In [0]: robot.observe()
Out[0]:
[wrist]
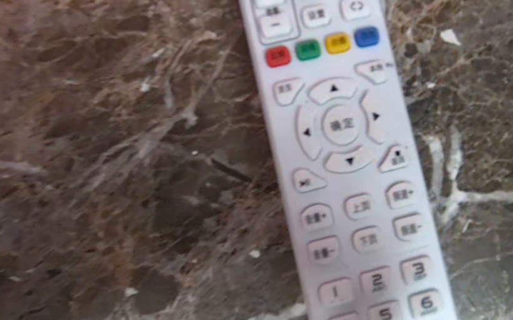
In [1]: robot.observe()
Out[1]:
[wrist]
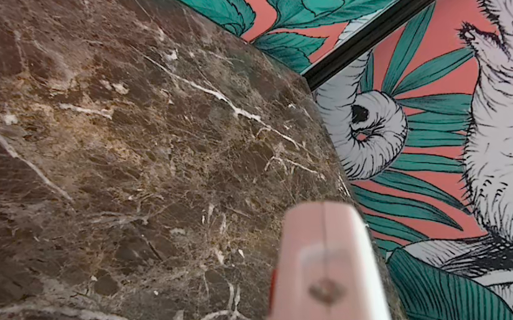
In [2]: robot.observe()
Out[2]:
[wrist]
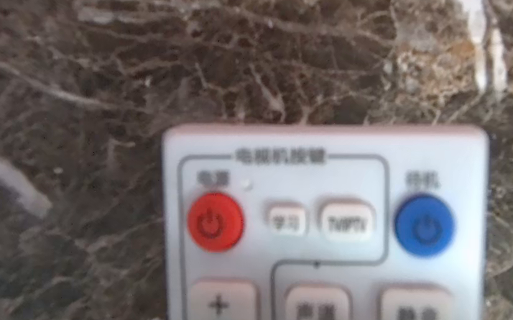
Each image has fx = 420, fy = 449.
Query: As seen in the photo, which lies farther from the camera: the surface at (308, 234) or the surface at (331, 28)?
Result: the surface at (331, 28)
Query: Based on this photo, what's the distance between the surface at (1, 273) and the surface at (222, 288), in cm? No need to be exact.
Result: 6 cm
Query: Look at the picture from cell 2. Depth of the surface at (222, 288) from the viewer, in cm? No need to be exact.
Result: 6 cm
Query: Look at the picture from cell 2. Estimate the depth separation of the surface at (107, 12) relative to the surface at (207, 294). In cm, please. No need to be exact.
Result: 4 cm
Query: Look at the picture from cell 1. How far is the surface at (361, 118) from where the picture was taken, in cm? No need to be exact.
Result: 82 cm
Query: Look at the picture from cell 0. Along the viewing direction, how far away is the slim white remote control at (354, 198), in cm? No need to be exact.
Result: 14 cm
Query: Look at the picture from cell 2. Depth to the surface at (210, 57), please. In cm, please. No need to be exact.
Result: 10 cm
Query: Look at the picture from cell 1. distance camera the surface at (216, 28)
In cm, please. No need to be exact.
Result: 61 cm
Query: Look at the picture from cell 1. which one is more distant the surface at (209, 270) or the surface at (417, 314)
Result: the surface at (417, 314)
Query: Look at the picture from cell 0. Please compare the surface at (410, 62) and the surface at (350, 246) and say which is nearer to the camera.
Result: the surface at (350, 246)
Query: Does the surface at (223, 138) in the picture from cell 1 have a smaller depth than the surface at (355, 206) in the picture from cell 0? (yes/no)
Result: no
